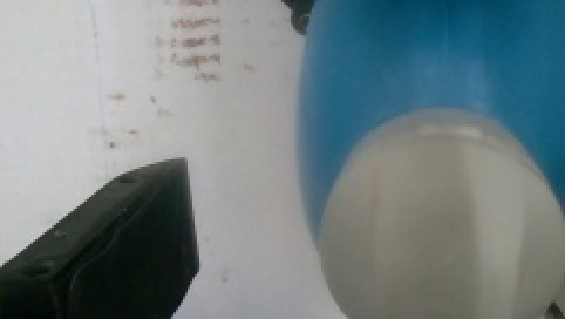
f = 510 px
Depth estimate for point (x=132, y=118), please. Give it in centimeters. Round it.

It's 34 cm away.

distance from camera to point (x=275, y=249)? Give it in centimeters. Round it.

The camera is 35 cm from point (x=275, y=249).

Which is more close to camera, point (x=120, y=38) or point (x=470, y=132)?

Looks like point (x=470, y=132).

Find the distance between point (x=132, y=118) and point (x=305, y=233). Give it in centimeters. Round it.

It comes to 13 cm.

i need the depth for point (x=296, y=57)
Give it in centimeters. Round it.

About 31 cm from the camera.

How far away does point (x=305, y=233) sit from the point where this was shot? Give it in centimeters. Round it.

Approximately 34 cm.

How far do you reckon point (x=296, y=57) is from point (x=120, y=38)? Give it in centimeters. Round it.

Estimated: 11 cm.

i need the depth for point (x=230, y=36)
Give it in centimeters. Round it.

32 cm from the camera.

